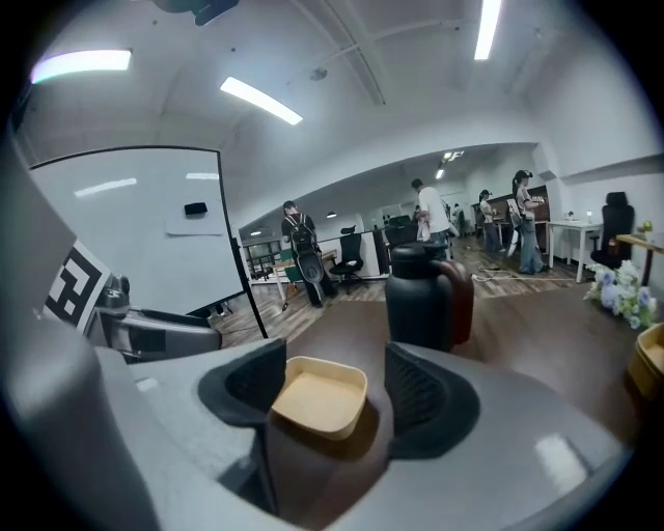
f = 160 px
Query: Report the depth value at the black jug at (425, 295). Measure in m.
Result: 0.204 m.
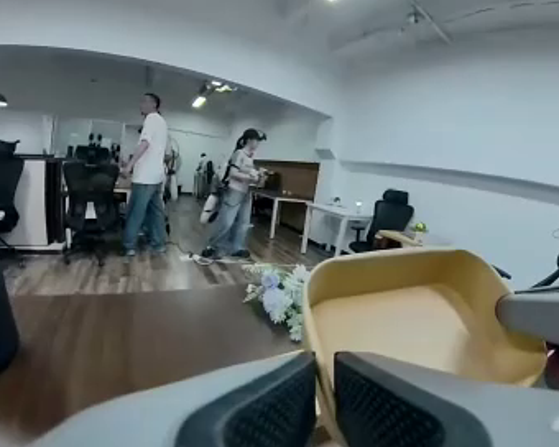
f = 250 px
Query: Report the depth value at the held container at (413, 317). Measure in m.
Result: 0.153 m.
